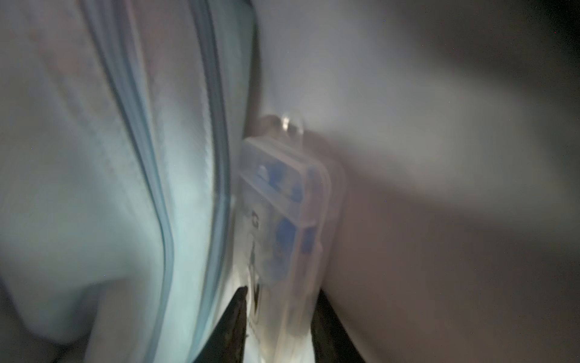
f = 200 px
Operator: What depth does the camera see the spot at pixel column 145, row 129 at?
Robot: I'd say 0.071 m.
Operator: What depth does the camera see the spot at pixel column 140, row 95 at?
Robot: I'd say 0.066 m.
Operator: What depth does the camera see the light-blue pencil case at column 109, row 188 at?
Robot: I'd say 0.079 m.
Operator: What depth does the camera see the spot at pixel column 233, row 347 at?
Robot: I'd say 0.070 m.
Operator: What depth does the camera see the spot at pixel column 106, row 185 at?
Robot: I'd say 0.078 m.
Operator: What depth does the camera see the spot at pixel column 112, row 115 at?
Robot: I'd say 0.068 m.
